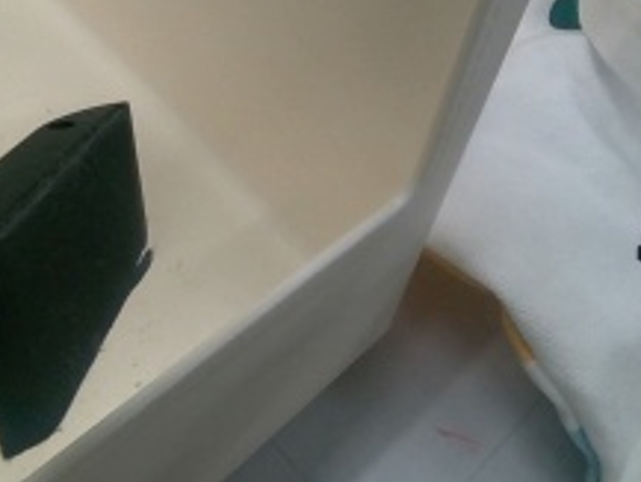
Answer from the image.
Of the spot at column 146, row 164 and the spot at column 22, row 193, the camera is closer to the spot at column 22, row 193.
Subtracting the depth of the spot at column 267, row 63 from that of the spot at column 202, row 63 gives 3 centimetres.
Of the spot at column 214, row 113 and the spot at column 228, row 397, the more distant from the viewpoint is the spot at column 214, row 113.
From where the picture was taken, the spot at column 536, row 427 is about 19 centimetres away.
The spot at column 146, row 164 and the spot at column 536, row 427 are 15 centimetres apart.
